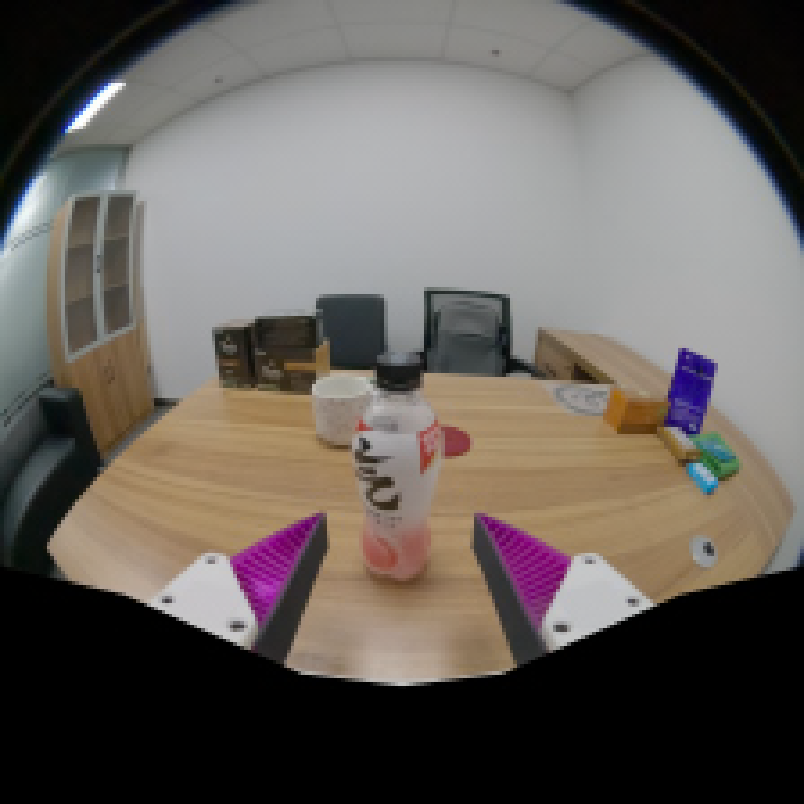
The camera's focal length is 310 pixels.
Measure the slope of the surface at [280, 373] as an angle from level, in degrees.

90

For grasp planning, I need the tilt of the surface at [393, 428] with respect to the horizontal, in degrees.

57

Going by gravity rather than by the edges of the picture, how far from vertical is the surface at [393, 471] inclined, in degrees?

4

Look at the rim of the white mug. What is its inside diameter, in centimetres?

8.4

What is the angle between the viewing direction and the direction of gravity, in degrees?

64

